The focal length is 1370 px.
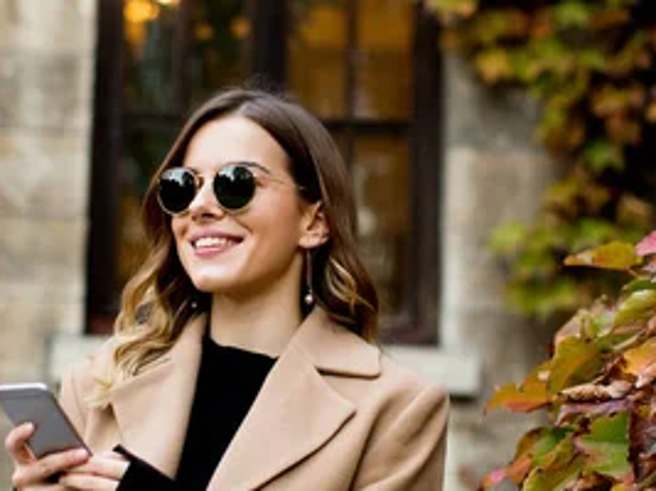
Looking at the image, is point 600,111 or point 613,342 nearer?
point 613,342

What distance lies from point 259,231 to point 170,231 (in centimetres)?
29

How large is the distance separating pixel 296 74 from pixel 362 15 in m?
0.36

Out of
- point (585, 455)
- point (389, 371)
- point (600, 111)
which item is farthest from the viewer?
point (600, 111)

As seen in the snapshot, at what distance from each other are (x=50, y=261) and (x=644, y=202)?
7.36 ft

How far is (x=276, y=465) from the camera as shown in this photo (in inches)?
81.1

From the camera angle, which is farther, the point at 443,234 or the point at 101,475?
the point at 443,234

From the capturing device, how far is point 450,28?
527 centimetres

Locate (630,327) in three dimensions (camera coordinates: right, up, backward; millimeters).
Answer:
(428, -117, -1954)

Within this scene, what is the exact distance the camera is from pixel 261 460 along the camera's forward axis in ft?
6.80

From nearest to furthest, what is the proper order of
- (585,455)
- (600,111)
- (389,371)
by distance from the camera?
(585,455) → (389,371) → (600,111)

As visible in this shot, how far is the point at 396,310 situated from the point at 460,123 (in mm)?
771

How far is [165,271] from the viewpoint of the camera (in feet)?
8.03

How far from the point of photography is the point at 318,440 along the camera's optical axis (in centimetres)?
208

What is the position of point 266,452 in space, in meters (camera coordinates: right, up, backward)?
(-0.09, -0.32, -2.08)

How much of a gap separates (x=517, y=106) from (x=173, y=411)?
3.35m

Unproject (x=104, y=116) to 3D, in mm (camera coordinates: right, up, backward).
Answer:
(-867, 500, -5283)

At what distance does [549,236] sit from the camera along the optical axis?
5.05 m

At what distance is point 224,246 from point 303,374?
25 centimetres

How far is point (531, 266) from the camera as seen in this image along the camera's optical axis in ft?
16.6

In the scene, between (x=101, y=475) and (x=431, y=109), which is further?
(x=431, y=109)

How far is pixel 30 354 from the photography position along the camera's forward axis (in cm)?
502

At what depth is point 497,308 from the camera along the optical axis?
5.20 meters
